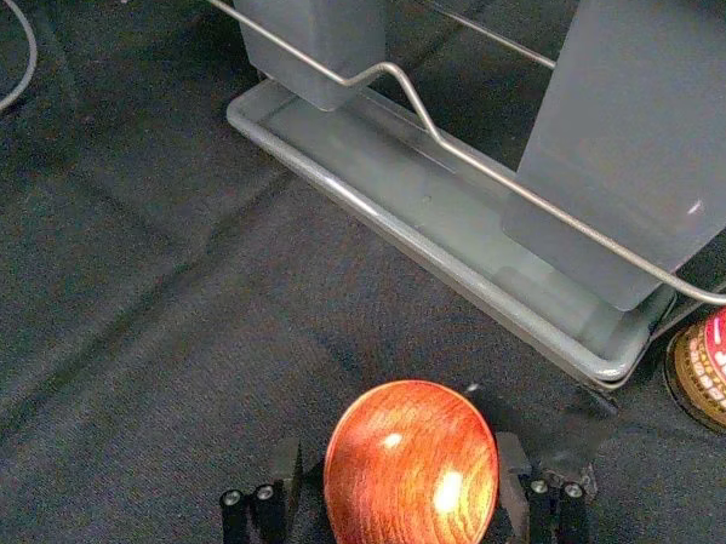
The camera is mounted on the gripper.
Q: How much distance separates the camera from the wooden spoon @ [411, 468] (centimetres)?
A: 17.2
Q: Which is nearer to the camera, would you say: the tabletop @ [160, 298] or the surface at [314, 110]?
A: tabletop @ [160, 298]
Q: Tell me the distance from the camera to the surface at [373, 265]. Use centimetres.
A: 23.5
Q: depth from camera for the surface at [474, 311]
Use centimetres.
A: 22.3
